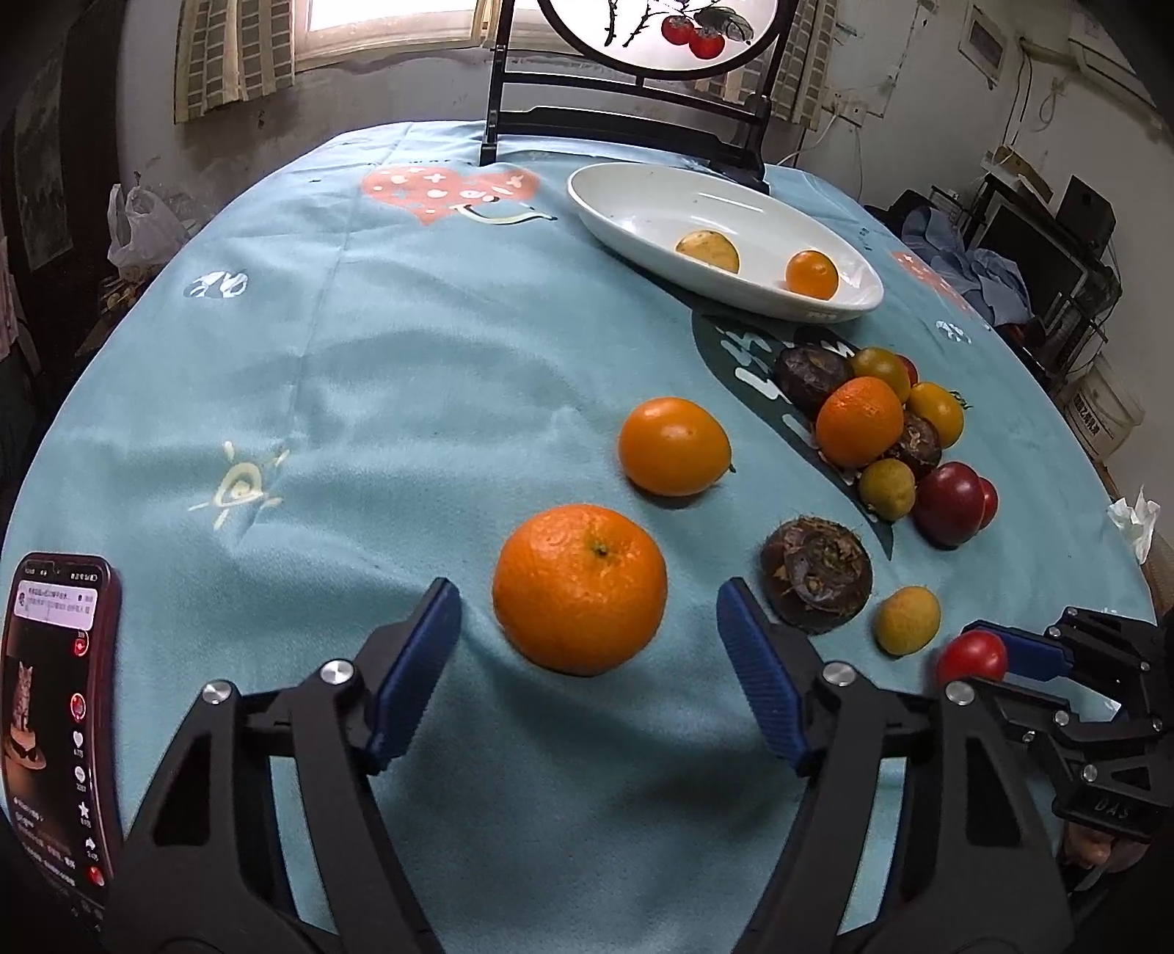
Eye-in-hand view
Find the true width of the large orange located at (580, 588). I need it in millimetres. 44 mm
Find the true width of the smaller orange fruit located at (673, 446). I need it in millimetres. 40 mm
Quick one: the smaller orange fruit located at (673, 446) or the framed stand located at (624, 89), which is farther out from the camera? the framed stand
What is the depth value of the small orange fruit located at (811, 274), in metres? 0.251 m
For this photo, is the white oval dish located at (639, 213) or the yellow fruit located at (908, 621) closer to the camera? the yellow fruit
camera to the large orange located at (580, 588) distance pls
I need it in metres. 0.100 m
